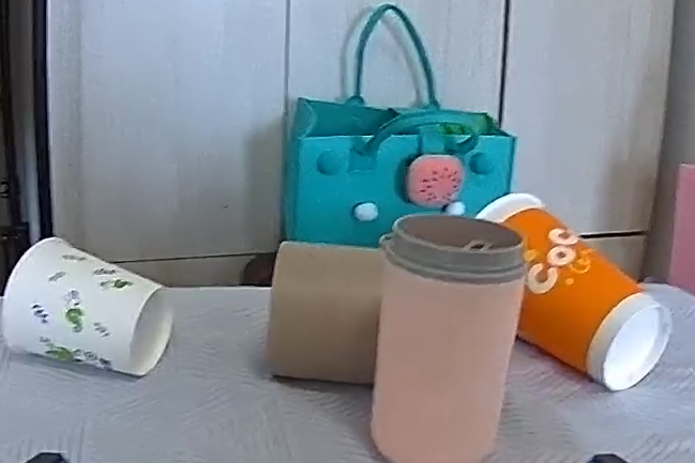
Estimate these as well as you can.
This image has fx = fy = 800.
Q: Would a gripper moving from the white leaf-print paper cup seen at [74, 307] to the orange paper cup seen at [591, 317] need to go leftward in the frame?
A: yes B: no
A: B
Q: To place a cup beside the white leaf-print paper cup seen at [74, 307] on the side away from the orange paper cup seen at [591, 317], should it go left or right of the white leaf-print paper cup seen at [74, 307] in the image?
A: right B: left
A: B
